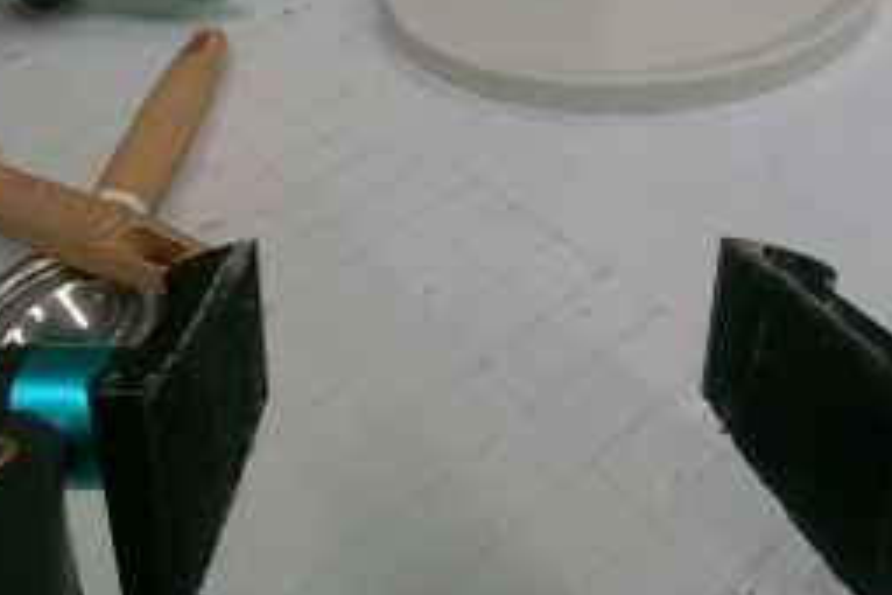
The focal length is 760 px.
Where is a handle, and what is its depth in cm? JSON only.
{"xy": [106, 239], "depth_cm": 21.6}
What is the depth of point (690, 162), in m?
0.25
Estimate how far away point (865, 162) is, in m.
0.23
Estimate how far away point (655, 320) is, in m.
0.20
